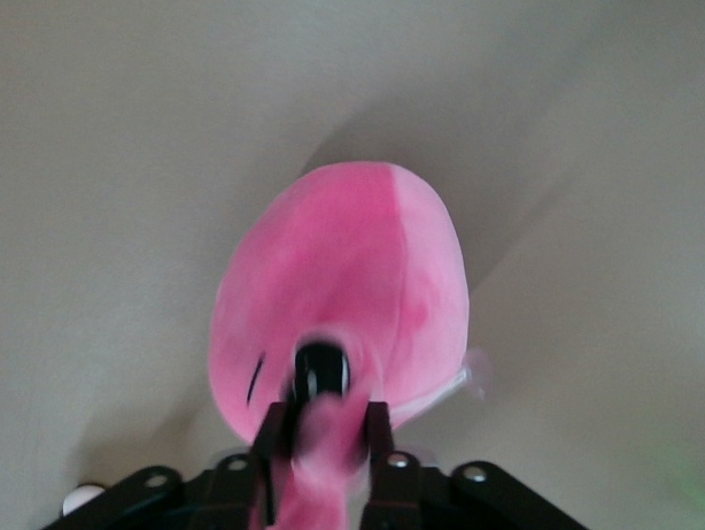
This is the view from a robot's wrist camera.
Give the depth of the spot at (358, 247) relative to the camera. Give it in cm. Approximately 20.8 cm.
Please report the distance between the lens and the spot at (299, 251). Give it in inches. I'd say 8.6 in.
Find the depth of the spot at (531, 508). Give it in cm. Approximately 9.6 cm.
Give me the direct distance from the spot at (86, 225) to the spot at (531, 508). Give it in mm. Close to 328 mm.
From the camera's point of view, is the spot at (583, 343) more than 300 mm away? yep
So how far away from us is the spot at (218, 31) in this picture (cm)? It's about 26.8 cm away.
